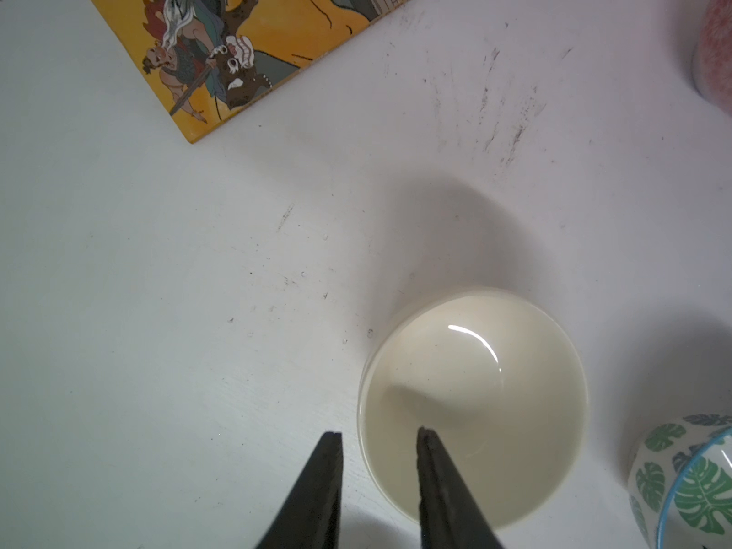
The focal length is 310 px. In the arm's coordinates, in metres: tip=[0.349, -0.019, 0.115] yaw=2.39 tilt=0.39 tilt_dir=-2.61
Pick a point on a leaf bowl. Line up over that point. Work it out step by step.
Leaf bowl: at (726, 481)
Spot straight below the gripper: (362, 337)
Error right in the picture ≈ 0.231 m
Error up in the picture ≈ -0.087 m
Picture right, in the arm's axes = (cos(yaw), sin(yaw)) = (cos(2.39), sin(2.39)) = (-0.731, 0.683)
Picture up, in the arm's axes = (-sin(yaw), cos(yaw)) = (-0.683, -0.731)
Move = error right × picture right + error up × picture up = 0.231 × (-0.731, 0.683) + (-0.087) × (-0.683, -0.731) = (-0.109, 0.221) m
New position = tip + move = (0.349, -0.019) + (-0.109, 0.221) = (0.240, 0.202) m
Distance to move = √((-0.109)² + 0.221²) = 0.246 m
Lined up before the move (within 0.02 m)? 0.246 ≥ 0.02, so no
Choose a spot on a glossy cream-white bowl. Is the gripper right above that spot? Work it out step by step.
Glossy cream-white bowl: at (473, 370)
Spot straight below the gripper: (362, 337)
Error right in the picture ≈ 0.069 m
Error up in the picture ≈ -0.018 m
Picture right, in the arm's axes = (cos(yaw), sin(yaw)) = (cos(2.39), sin(2.39)) = (-0.731, 0.683)
Picture up, in the arm's axes = (-sin(yaw), cos(yaw)) = (-0.683, -0.731)
Move = error right × picture right + error up × picture up = 0.069 × (-0.731, 0.683) + (-0.018) × (-0.683, -0.731) = (-0.038, 0.060) m
New position = tip + move = (0.349, -0.019) + (-0.038, 0.060) = (0.311, 0.041) m
Distance to move = √((-0.038)² + 0.060²) = 0.071 m
Lined up (within 0.02 m)? 0.071 ≥ 0.02, so no
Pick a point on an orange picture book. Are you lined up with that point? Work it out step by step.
Orange picture book: at (214, 52)
Spot straight below the gripper: (362, 337)
Error right in the picture ≈ -0.082 m
Error up in the picture ≈ 0.159 m
Picture right, in the arm's axes = (cos(yaw), sin(yaw)) = (cos(2.39), sin(2.39)) = (-0.731, 0.683)
Picture up, in the arm's axes = (-sin(yaw), cos(yaw)) = (-0.683, -0.731)
Move = error right × picture right + error up × picture up = -0.082 × (-0.731, 0.683) + 0.159 × (-0.683, -0.731) = (-0.049, -0.172) m
New position = tip + move = (0.349, -0.019) + (-0.049, -0.172) = (0.300, -0.191) m
Distance to move = √((-0.049)² + (-0.172)²) = 0.179 m
Lined up (within 0.02 m)? 0.179 ≥ 0.02, so no
